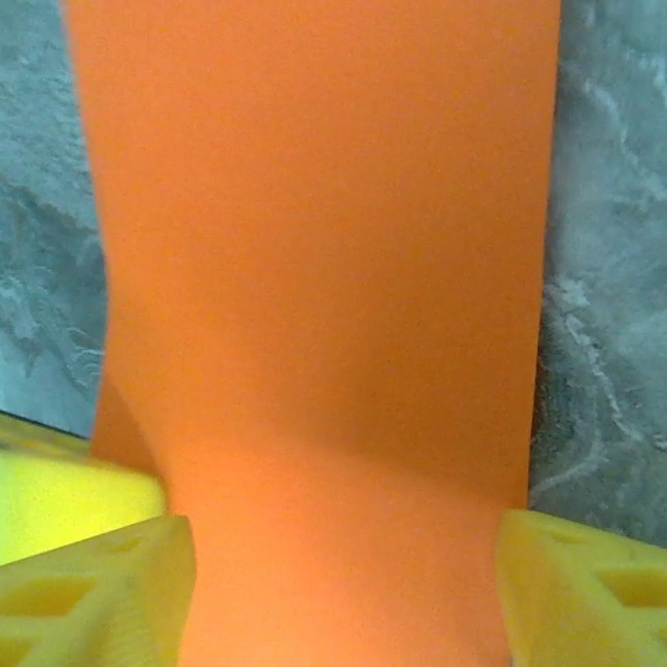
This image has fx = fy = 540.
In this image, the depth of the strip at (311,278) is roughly 4 inches.
